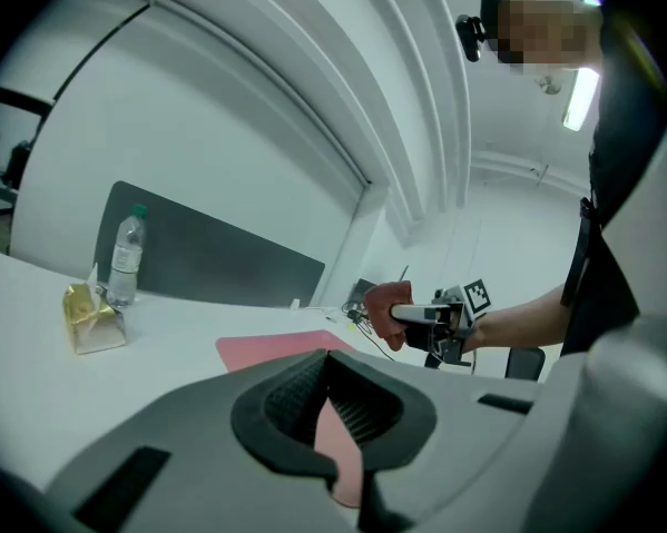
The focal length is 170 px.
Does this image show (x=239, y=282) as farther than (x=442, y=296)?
Yes

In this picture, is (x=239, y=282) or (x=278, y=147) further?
(x=278, y=147)

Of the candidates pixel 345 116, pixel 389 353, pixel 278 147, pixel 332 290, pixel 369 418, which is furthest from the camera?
pixel 332 290

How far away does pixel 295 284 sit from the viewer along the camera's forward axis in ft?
2.310

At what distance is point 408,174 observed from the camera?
1.358 meters

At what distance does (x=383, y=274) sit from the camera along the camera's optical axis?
5.778 ft

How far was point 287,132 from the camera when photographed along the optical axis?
0.720 m

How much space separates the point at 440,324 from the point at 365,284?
990mm

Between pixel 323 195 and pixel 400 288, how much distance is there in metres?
0.925

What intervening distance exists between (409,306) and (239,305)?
1.727ft

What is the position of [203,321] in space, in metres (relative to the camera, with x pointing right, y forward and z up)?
(-0.327, 0.346, -0.137)

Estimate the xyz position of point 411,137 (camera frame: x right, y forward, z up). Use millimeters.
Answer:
(666, 1160, 1101)

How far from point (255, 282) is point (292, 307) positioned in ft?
0.769

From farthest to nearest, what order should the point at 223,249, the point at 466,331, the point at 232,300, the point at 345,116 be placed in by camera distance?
1. the point at 345,116
2. the point at 232,300
3. the point at 223,249
4. the point at 466,331

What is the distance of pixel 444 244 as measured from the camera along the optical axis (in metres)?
1.869

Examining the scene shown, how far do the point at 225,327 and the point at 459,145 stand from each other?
1571 mm

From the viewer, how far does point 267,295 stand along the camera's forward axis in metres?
0.608

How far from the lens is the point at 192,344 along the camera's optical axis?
0.832 ft

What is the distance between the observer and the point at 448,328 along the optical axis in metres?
0.244

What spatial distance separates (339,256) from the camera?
133.2 centimetres

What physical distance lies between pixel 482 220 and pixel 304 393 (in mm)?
2579

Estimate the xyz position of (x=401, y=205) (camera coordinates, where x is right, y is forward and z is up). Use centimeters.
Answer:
(70.7, 163.3, 63.9)

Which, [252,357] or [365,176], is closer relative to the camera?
[252,357]
